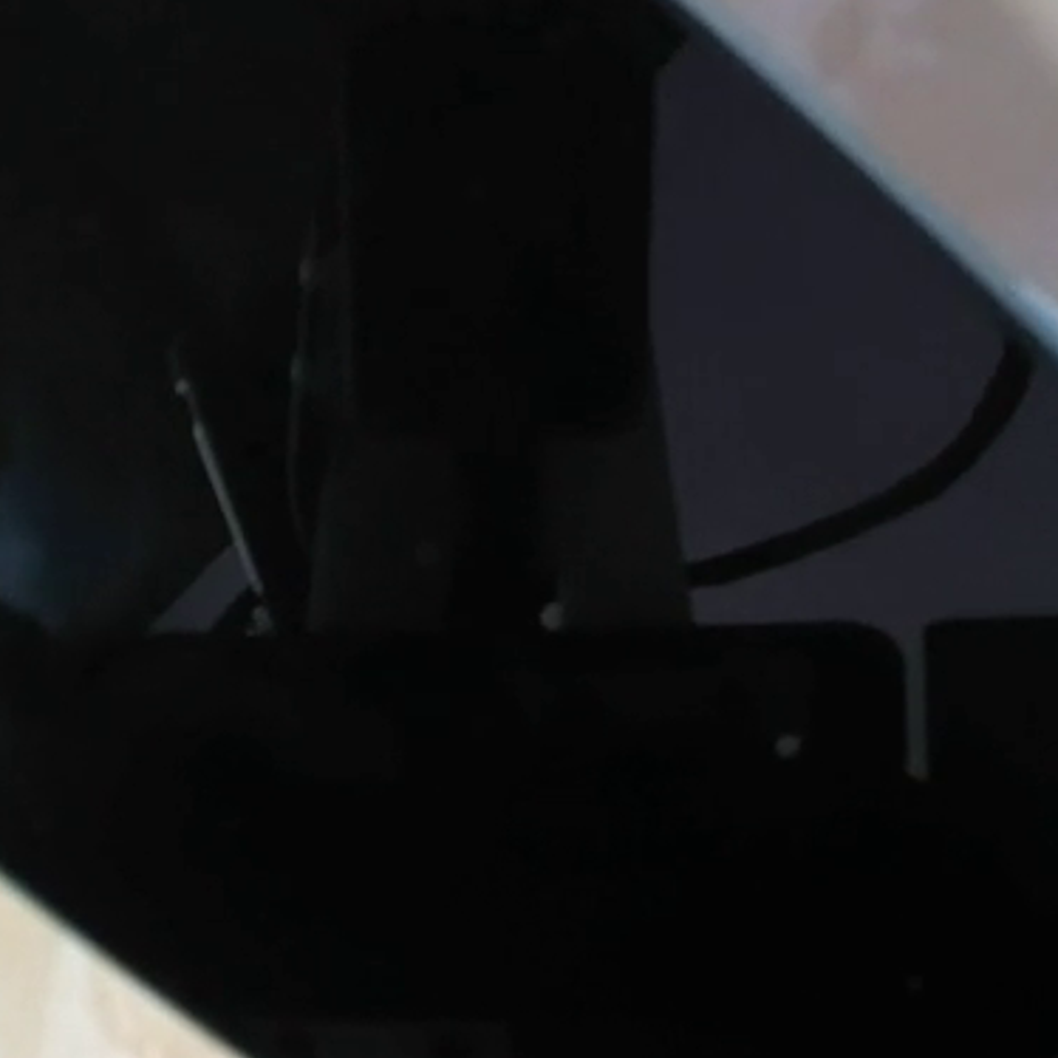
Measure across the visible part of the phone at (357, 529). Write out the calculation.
Real size ≈ 6.9 cm
Edge pixels: (40, 899), (762, 57)
Size in the image = √((762 − 40)² + (899 − 57)²) = 1109 px
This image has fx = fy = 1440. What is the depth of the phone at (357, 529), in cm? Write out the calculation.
Distance from the camera = focal length × real size / size in the image = 1440 × 6.9 / 1109 = 9.0 cm
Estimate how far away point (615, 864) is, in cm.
8.9
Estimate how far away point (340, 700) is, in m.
0.09
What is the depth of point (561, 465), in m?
0.08
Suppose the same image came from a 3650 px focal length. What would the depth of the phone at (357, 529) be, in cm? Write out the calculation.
Distance from the camera = focal length × real size / size in the image = 3650 × 6.9 / 1109 = 22.7 cm
